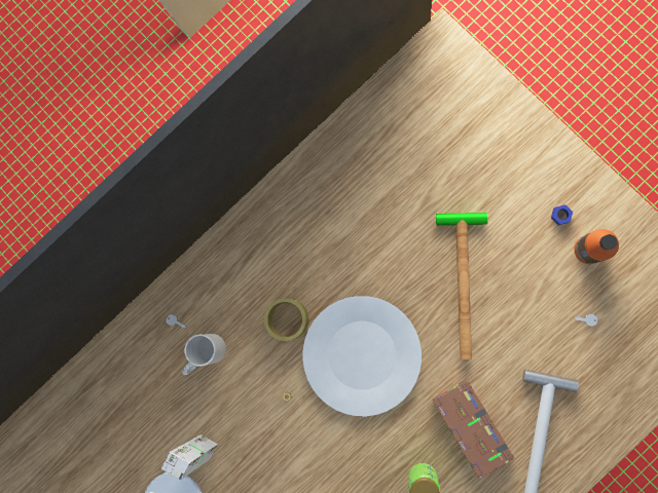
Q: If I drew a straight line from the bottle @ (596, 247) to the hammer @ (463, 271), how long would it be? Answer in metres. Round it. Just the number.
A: 0.3
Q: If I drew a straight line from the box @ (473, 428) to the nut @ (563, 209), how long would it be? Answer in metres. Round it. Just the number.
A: 0.5
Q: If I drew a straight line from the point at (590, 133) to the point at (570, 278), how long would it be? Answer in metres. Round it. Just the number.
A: 0.9
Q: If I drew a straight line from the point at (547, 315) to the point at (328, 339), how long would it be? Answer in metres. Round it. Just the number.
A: 0.5
